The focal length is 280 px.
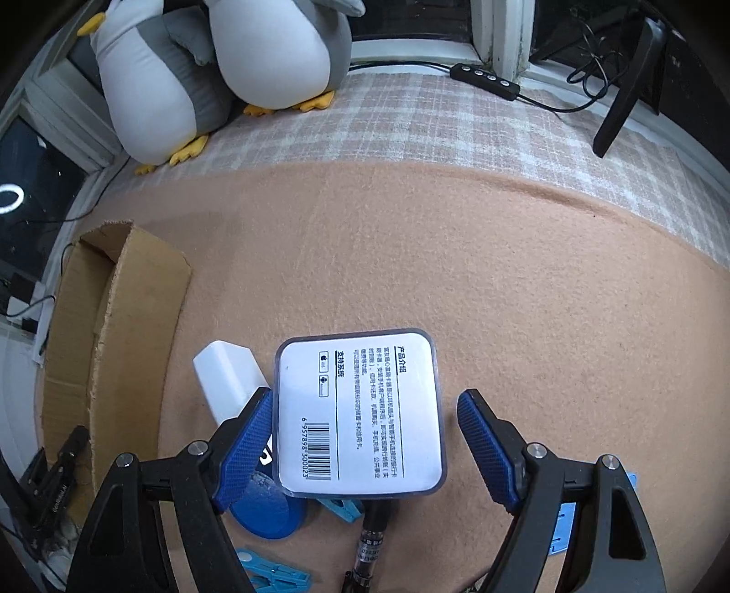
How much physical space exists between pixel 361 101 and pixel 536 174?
0.165 m

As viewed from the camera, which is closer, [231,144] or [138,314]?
[138,314]

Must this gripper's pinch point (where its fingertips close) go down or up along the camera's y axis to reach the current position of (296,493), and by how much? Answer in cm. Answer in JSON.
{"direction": "down", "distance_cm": 3.4}

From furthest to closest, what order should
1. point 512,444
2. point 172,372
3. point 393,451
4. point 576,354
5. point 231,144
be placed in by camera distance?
1. point 231,144
2. point 172,372
3. point 576,354
4. point 393,451
5. point 512,444

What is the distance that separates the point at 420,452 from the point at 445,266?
9.5cm

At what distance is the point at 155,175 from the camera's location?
251mm

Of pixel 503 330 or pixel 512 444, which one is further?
pixel 503 330

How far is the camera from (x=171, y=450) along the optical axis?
14.9 centimetres

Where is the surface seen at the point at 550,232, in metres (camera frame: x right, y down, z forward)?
(0.110, -0.050, 0.137)

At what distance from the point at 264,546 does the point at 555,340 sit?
0.207 meters

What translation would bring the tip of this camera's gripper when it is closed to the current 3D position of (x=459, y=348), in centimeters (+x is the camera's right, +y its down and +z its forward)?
(4.5, -2.1, 0.4)

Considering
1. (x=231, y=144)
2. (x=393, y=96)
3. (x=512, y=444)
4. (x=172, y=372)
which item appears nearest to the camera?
(x=512, y=444)

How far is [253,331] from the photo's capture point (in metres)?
0.158

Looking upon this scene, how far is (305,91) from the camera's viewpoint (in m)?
0.188

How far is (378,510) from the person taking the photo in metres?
0.112

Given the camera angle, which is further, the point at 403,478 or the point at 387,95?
the point at 387,95

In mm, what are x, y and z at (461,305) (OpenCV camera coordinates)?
(49, -5, 138)

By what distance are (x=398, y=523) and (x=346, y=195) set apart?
0.195 meters

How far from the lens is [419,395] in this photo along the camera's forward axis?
10.5 cm

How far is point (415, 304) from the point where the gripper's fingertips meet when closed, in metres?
0.051

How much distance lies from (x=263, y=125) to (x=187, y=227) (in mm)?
127

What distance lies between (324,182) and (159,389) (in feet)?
0.613

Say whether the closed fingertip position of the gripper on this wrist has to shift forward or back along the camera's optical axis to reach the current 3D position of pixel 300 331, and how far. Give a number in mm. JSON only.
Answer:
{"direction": "forward", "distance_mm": 22}

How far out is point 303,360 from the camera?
11.6 centimetres

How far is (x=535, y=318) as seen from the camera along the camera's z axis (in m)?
0.128

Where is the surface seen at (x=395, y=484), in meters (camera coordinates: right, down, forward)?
(0.011, 0.063, 0.092)

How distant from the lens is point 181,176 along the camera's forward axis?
0.230 metres
